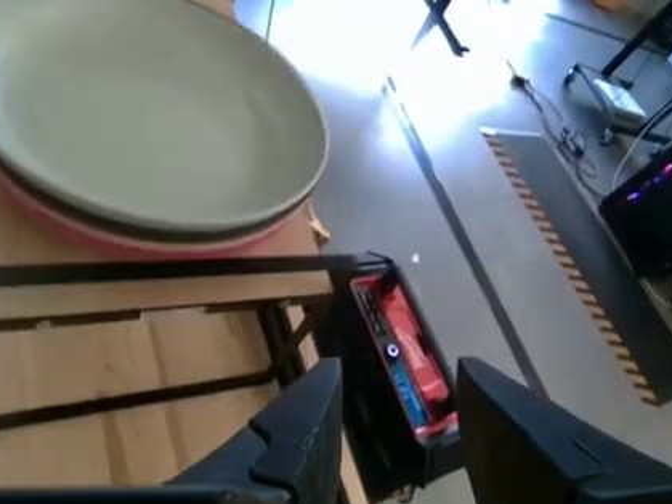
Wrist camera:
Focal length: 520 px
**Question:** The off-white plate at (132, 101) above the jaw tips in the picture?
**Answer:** Yes

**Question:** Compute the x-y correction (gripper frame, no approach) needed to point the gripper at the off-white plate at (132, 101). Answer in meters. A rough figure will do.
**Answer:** Left: 0.14 m, up: 0.05 m

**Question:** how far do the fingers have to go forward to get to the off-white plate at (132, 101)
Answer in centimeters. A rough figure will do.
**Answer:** 22 cm

